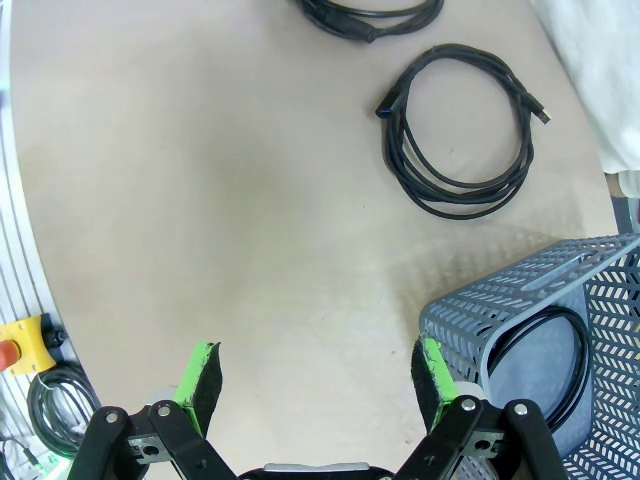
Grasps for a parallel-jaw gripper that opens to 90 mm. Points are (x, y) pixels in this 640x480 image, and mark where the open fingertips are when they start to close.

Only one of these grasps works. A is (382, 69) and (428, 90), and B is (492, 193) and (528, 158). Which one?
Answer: A

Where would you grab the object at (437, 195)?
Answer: [[489, 165], [512, 210]]

